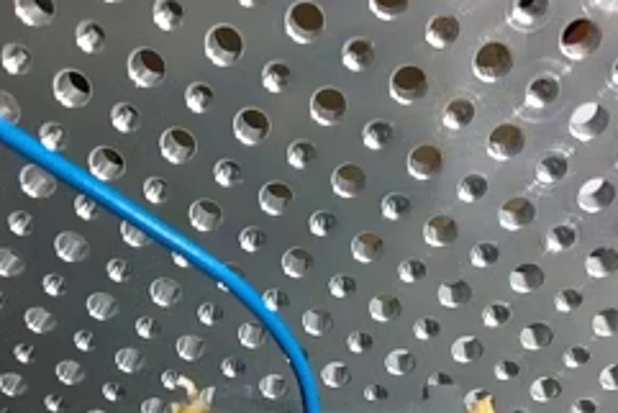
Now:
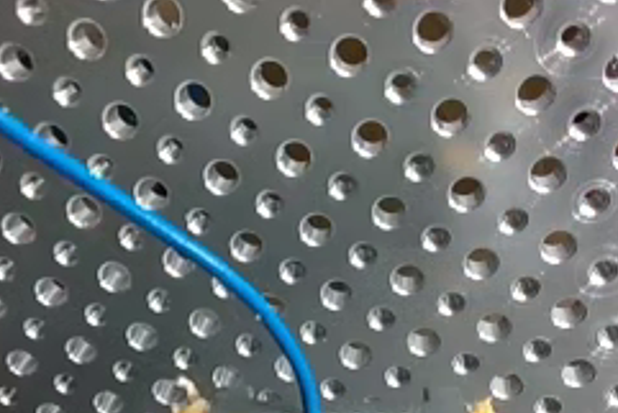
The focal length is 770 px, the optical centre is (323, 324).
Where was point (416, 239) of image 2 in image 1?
[337, 62]
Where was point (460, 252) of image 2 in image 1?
[386, 77]
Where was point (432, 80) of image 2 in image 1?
out of view
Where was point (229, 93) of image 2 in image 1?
out of view
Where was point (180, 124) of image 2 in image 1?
out of view
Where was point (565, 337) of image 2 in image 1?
[503, 177]
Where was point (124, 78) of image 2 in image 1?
out of view
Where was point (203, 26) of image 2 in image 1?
out of view
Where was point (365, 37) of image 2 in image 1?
out of view
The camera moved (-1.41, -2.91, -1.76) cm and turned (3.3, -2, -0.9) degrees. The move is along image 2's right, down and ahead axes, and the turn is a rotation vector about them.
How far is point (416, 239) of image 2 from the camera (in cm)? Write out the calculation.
Match in image 1: (337, 62)
Lens distortion: small
Corrected for the turn = (337, 62) rotated by (-3.3, 2, 0.9) degrees = (367, 111)
Parallax in y = 111 - 239 = -128 px
Pixels from centre = 111 - 324 = -213 px
Depth = (focal length * move down - pixels from centre * move ahead) / parallax = (770 * (-2.91) - (-213) * (-1.76)) / (-128) = (-2240.7 - 374.88) / (-128) = -2615.58 / (-128) = 20.4 cm
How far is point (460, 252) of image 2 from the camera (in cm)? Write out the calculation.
Match in image 1: (386, 77)
Lens distortion: small
Corrected for the turn = (386, 77) rotated by (-3.3, 2, 0.9) degrees = (415, 126)
Parallax in y = 126 - 252 = -126 px
Pixels from centre = 126 - 324 = -198 px
Depth = (focal length * move down - pixels from centre * move ahead) / parallax = (770 * (-2.91) - (-198) * (-1.76)) / (-126) = (-2240.7 - 348.48) / (-126) = -2589.18 / (-126) = 20.5 cm
